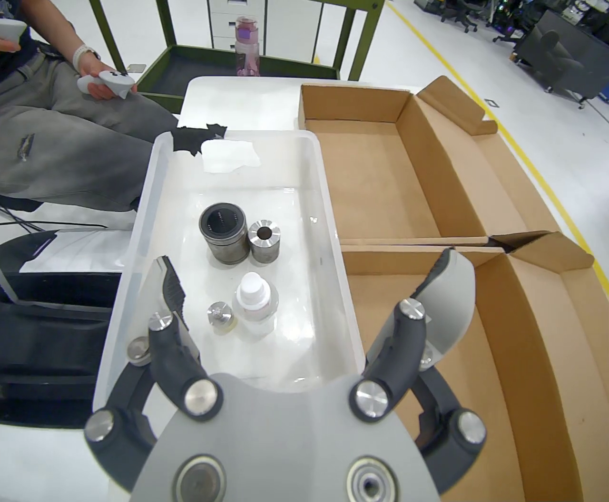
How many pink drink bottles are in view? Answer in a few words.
Just one bottle

Give an estimate of the distance between the silver cylinder at (265, 240) and the surface at (249, 91). Answer in a sentence.
The silver cylinder at (265, 240) and the surface at (249, 91) are 399 millimetres apart.

Need the camera-distance difference: the surface at (533, 149) minus the surface at (335, 362). Answer in a sentence.
Seen from the camera, the surface at (533, 149) lies further off than the surface at (335, 362) by about 1372 millimetres.

Quick one: depth of the surface at (269, 369)? Answer in a sentence.
The image puts the surface at (269, 369) at a depth of 256 millimetres.

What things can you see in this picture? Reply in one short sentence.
I can see a white plastic bin with metal parts and a small white bottle in it, open cardboard boxes, a gripper, a seated person, a pink bottle and a green cart.

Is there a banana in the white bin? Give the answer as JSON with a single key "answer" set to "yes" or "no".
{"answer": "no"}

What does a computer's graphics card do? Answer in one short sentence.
It processes and produces the images shown on the screen.

